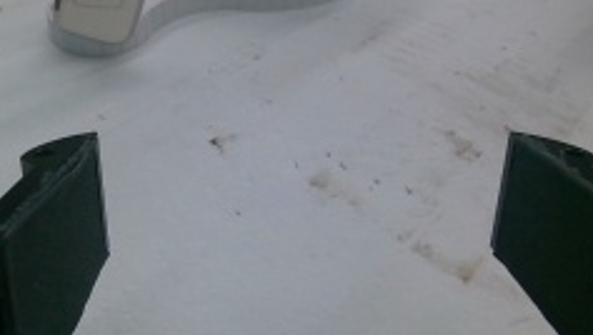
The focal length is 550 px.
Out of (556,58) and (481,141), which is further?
(556,58)

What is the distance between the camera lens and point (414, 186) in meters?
0.244

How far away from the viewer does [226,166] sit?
24.0 centimetres

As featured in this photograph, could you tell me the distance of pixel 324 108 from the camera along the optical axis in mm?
278

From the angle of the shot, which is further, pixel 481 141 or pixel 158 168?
pixel 481 141

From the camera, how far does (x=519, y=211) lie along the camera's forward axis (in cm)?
10.5

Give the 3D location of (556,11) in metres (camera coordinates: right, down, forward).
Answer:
(0.176, -0.107, 0.382)

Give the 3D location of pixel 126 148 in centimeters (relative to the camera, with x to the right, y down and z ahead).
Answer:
(-7.8, -0.9, 24.2)

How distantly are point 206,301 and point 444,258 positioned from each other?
93 millimetres

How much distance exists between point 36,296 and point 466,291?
0.167 metres

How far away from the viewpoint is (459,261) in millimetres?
216

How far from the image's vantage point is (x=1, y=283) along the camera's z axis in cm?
6.7

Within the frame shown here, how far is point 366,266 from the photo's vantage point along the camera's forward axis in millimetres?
210

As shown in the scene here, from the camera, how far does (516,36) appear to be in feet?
1.154

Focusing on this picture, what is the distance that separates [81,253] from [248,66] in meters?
0.220

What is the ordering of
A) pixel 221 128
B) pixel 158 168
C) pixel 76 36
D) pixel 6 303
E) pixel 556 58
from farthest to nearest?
pixel 556 58 > pixel 76 36 > pixel 221 128 > pixel 158 168 > pixel 6 303

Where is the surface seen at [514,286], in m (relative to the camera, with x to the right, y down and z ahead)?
(0.081, 0.044, 0.211)

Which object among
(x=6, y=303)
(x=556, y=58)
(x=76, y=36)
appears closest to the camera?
(x=6, y=303)

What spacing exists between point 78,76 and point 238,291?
15.6 centimetres

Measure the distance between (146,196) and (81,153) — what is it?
13.4cm

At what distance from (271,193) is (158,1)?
0.511 ft

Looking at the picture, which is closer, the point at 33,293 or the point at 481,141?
the point at 33,293

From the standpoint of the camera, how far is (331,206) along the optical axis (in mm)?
230
